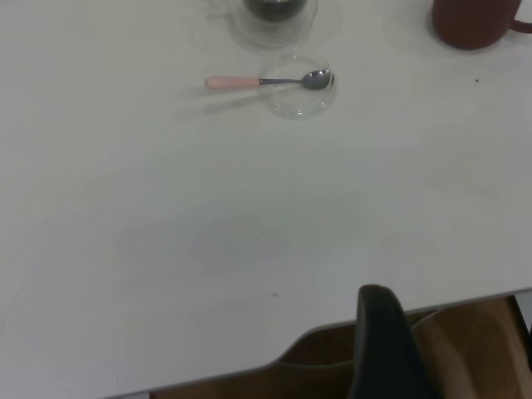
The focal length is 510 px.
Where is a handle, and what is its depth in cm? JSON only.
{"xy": [214, 82], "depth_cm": 56.9}
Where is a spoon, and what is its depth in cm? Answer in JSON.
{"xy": [314, 81], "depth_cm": 57.2}
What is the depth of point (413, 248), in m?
0.491
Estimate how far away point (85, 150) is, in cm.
53.6
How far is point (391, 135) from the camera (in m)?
0.546
